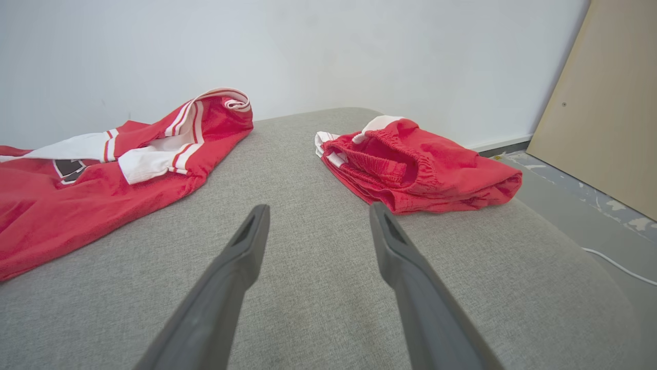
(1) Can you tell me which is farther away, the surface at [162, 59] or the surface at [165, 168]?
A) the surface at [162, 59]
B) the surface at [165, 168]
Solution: A
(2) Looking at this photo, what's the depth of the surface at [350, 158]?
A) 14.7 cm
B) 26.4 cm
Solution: B
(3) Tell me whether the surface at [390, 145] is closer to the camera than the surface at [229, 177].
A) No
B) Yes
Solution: B
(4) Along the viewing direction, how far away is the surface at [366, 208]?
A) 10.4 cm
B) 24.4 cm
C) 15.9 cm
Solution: B
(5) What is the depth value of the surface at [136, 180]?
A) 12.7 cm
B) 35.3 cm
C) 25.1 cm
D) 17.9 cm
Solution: C
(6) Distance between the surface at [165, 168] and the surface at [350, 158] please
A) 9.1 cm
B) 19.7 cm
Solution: B
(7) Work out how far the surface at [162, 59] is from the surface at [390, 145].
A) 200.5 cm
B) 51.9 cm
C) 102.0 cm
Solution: B
